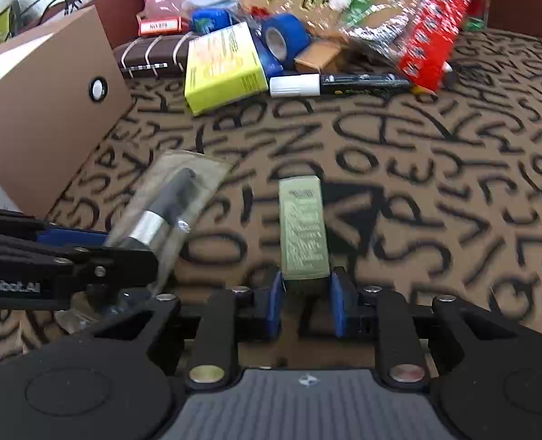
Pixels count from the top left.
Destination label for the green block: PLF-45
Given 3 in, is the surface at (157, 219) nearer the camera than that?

No.

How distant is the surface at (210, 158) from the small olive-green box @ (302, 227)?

Roughly 5.0 in.

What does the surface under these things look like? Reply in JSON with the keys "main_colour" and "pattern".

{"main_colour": "brown", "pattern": "dark leopard-like spots"}

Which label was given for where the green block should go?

PLF-45

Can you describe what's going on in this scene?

A black gripper with two blue-edged fingers is lined up with a small olive-green block on a leopard-print surface. To the left are a clear plastic packet with something dark inside, part of a brown box and another black and blue device. A jumble of colourful items, including a yellow-green box and shiny wrappers, lies at the back.

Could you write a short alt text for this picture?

A black gripper reaches toward a small olive-green block on a brown animal-print surface, with assorted items behind it.

